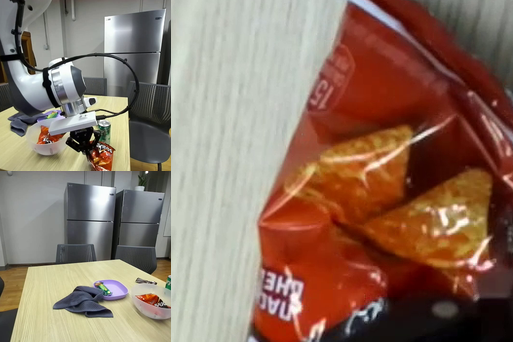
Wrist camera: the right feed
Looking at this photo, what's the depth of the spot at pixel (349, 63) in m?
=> 0.17 meters
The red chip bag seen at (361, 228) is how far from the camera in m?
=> 0.16 meters
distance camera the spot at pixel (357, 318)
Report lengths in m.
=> 0.16 meters
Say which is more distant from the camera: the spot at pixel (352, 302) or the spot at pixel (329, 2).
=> the spot at pixel (329, 2)
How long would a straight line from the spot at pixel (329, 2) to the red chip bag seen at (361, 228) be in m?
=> 0.08 meters
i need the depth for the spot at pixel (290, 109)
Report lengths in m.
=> 0.22 meters
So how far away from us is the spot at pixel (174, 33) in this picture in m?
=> 0.23 meters
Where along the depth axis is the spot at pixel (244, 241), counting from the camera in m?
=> 0.24 meters
